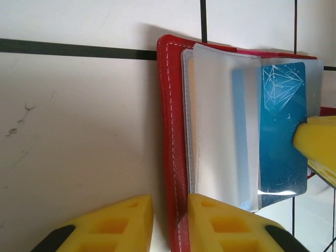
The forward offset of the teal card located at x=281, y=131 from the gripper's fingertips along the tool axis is 0.043 metres.
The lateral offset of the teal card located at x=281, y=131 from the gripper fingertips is 0.068 metres to the right.
